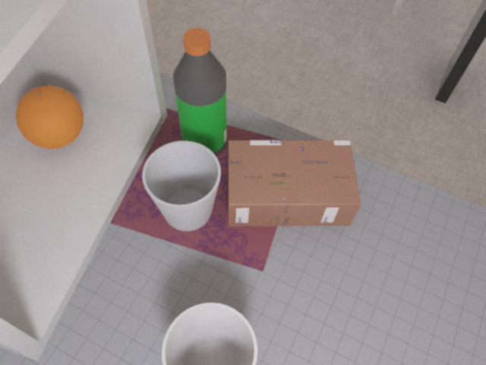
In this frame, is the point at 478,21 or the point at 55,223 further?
the point at 478,21

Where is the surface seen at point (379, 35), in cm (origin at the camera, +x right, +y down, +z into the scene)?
(57.9, -62.4, 196.4)

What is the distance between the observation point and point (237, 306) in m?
0.551

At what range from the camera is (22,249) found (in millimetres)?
563

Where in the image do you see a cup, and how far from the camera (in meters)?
(183, 183), 0.617 meters

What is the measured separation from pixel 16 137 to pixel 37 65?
109mm

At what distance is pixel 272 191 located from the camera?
56.3 centimetres

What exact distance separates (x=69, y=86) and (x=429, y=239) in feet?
1.804

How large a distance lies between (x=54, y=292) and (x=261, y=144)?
1.008 ft

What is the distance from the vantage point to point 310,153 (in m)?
0.593

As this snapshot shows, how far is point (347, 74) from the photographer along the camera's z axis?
184.4 centimetres

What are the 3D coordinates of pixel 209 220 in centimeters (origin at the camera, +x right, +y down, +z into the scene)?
(-4.4, 4.9, 60.8)

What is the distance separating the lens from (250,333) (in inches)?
17.70

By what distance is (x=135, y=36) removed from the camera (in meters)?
0.550

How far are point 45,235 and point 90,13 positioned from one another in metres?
0.273

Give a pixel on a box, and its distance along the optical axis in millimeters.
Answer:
(291,183), 569 millimeters

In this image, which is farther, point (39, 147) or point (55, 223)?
point (39, 147)

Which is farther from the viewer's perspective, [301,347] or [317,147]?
[317,147]

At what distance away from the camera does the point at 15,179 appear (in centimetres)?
61.3
